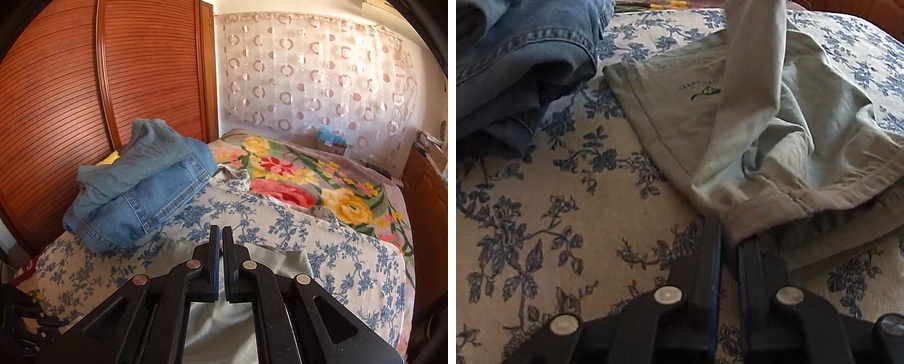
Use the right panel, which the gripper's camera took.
Range to the pale green pants at (790,129) (meters)? Answer: 0.191 metres
Range to pixel (524,311) (meters)? Answer: 0.150 metres
Range to the blue-flowered bedspread at (478,250) (meters)? Answer: 0.171 metres
Range to pixel (795,195) (meters)? Answer: 0.149 metres
